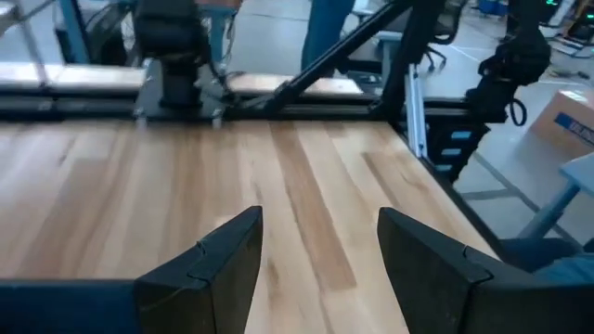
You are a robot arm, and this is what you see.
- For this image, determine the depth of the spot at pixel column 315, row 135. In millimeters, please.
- 506 mm.
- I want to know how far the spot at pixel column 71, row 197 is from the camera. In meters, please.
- 0.333 m.
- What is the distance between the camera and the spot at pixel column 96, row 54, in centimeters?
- 145.8 cm.
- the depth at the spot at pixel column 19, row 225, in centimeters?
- 29.6 cm.
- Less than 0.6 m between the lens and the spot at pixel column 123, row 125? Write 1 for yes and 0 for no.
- 1
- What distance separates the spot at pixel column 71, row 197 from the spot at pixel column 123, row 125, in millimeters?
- 152 mm.
